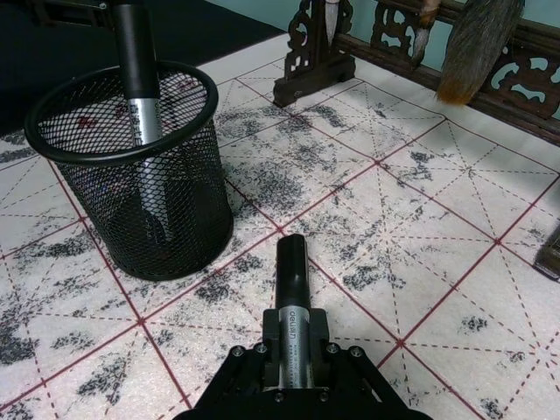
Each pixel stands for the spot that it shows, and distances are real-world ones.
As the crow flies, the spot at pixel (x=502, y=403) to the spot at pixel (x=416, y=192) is 14 cm.
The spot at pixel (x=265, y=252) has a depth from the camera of 22 cm.
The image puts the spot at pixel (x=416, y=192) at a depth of 25 cm.
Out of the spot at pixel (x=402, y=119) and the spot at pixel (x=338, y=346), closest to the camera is the spot at pixel (x=338, y=346).
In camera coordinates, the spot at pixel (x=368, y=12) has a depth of 38 cm.
